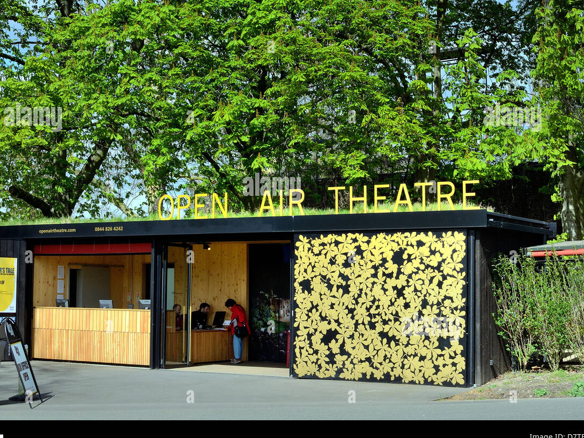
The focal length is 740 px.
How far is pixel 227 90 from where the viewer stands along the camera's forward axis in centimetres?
2502

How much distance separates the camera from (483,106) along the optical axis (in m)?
24.6

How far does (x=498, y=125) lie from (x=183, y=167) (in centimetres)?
1084

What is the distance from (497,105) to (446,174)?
116 inches

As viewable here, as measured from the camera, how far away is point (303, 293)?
14556 millimetres

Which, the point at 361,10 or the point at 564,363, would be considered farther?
the point at 361,10

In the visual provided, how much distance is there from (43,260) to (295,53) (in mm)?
10350

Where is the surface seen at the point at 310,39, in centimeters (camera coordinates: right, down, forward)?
(60, -577, 2382)

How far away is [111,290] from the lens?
67.7ft

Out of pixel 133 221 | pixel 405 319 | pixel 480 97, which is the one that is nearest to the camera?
pixel 405 319

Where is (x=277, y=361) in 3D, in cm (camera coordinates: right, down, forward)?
(-36, 347, 1817)

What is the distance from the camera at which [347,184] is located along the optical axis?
998 inches

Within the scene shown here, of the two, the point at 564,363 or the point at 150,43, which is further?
the point at 150,43

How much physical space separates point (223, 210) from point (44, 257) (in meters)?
5.51

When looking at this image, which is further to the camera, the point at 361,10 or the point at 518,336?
the point at 361,10

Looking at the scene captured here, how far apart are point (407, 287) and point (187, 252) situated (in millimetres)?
6079

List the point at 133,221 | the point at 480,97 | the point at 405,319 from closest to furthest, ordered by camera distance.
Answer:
the point at 405,319 → the point at 133,221 → the point at 480,97

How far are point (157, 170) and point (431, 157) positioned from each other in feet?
30.4

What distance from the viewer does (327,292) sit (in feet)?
46.9

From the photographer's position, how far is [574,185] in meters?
25.1

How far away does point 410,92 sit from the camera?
24.7 meters

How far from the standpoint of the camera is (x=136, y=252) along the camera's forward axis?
55.5ft

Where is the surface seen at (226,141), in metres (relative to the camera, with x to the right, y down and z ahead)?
(-2.24, -2.64, 25.35)
